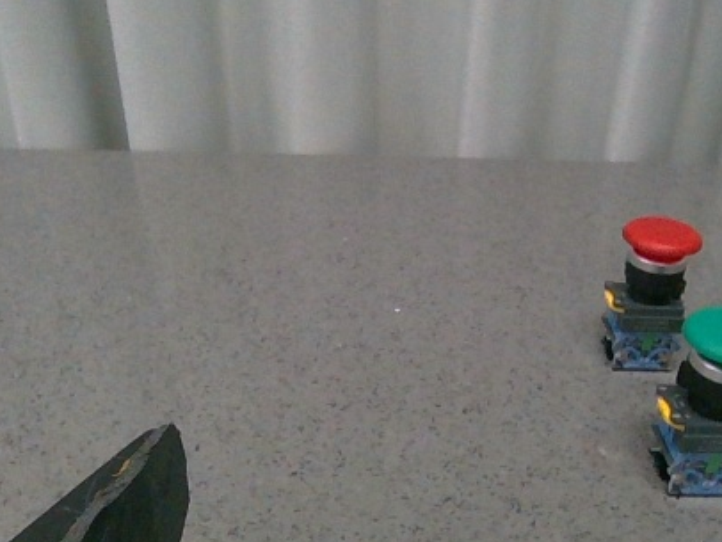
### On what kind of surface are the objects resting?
A speckled grey tabletop

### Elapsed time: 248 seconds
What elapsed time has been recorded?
The recorded elapsed time is 248 seconds.

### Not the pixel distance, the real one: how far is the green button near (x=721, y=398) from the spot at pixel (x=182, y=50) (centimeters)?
56.1 centimeters

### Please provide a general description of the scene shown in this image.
Two mushroom-style push buttons, one red and one green, stand on a speckled grey surface at the right side of the view. A dark, pointed gripper finger extends into the frame at the lower left. Pale, draped fabric resembling a curtain fills the background.

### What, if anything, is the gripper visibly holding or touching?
The visible part of the gripper is not holding or touching anything.

